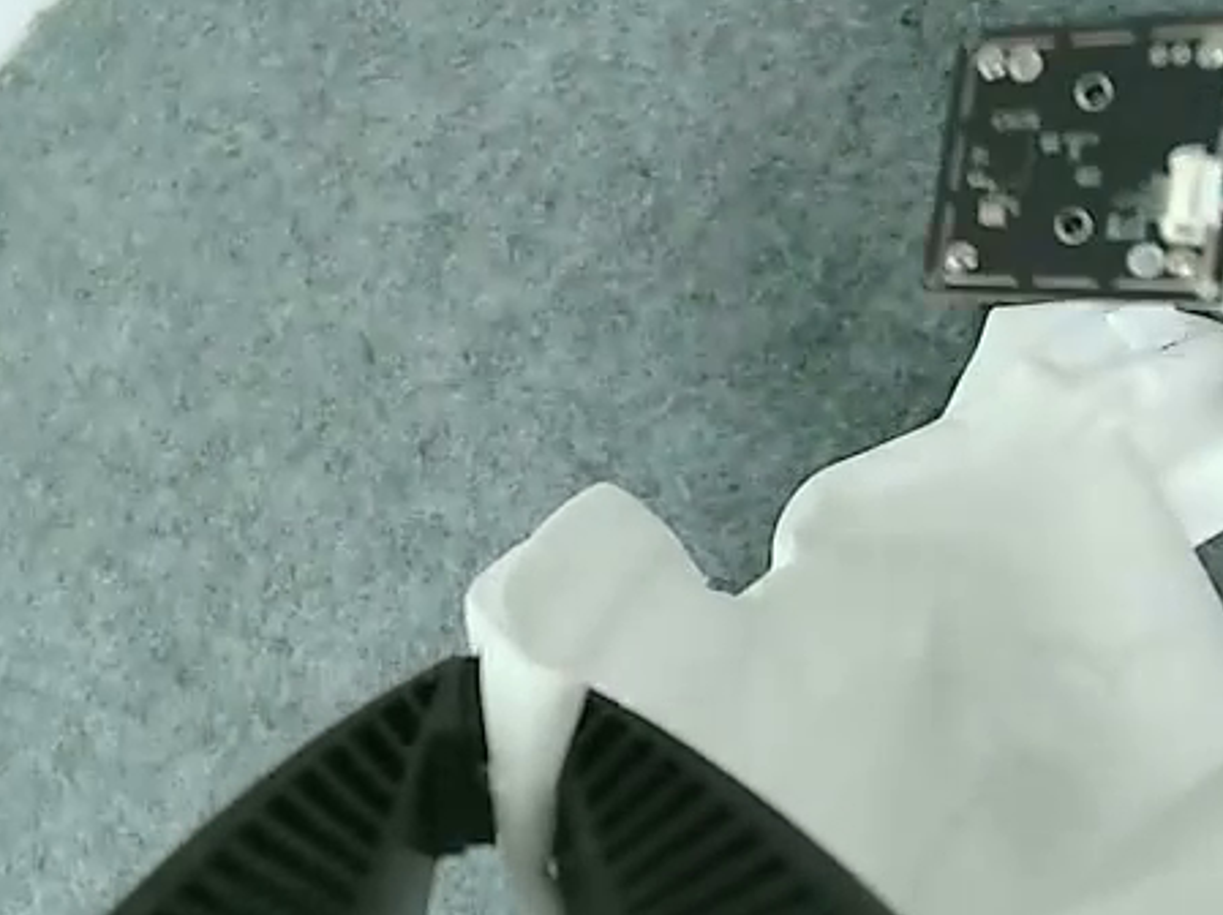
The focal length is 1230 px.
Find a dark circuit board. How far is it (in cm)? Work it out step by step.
Pixel: (1069, 129)
Endpoints: (1094, 23), (1094, 295)
Size in the image = 295 - 23 = 272 px
Real size: about 3.6 cm
Distance = focal length * real size / size in the image = 1230 * 3.6 / 272 = 16.3 cm
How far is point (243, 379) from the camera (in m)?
0.378
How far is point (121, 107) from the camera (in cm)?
41.1
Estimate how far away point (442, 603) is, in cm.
34.4
